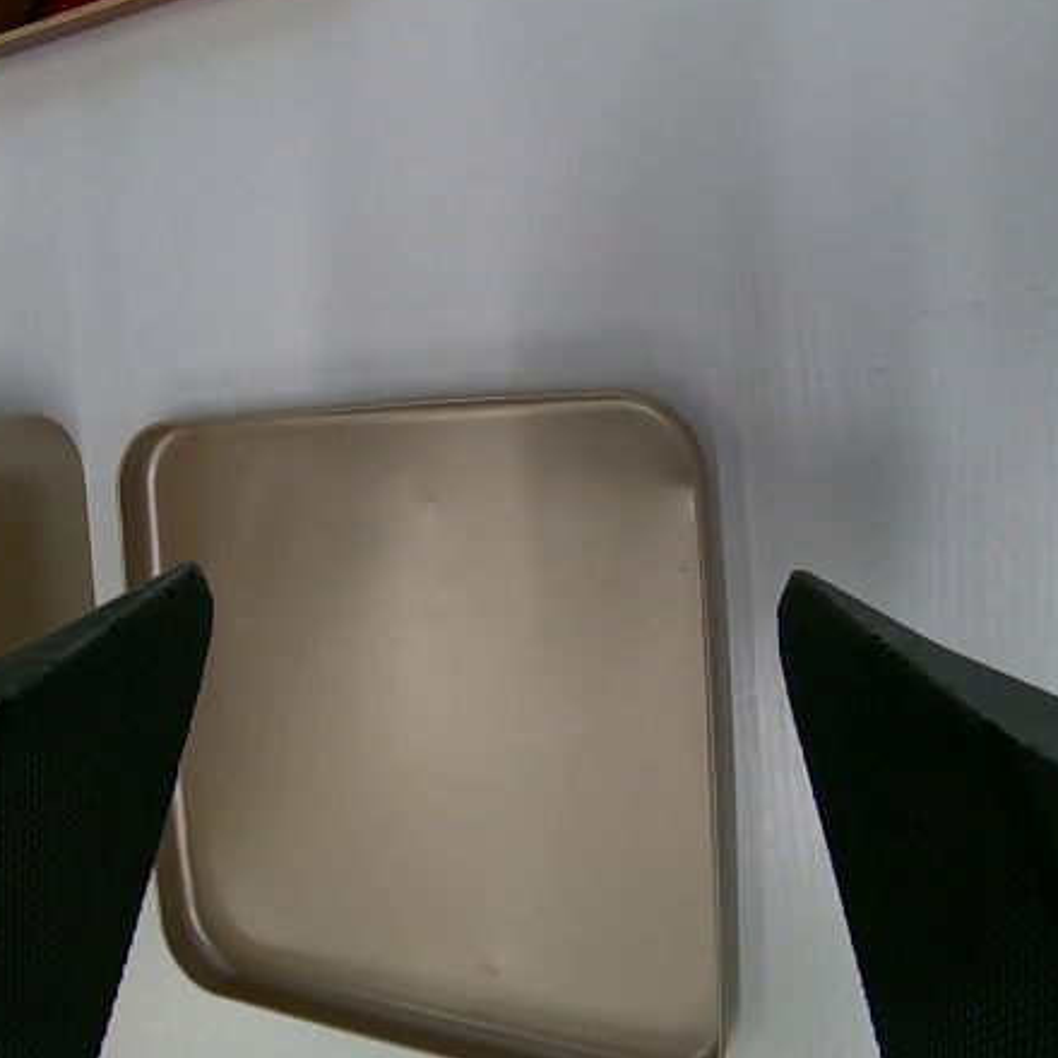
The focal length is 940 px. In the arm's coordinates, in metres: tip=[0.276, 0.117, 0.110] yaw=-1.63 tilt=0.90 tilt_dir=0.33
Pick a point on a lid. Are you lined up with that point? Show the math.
Lid: at (436, 866)
Where the gripper would land, going straight down: (662, 534)
Error right in the picture ≈ -0.067 m
Error up in the picture ≈ -0.102 m
Picture right, in the arm's axes = (cos(yaw), sin(yaw)) = (cos(-1.63), sin(-1.63)) = (-0.059, -0.998)
Picture up, in the arm's axes = (-sin(yaw), cos(yaw)) = (0.998, -0.059)
Move = error right × picture right + error up × picture up = -0.067 × (-0.059, -0.998) + (-0.102) × (0.998, -0.059) = (-0.098, 0.073) m
New position = tip + move = (0.276, 0.117) + (-0.098, 0.073) = (0.178, 0.190) m
Distance to move = √((-0.098)² + 0.073²) = 0.122 m
Lined up (within 0.02 m)? 0.122 ≥ 0.02, so no
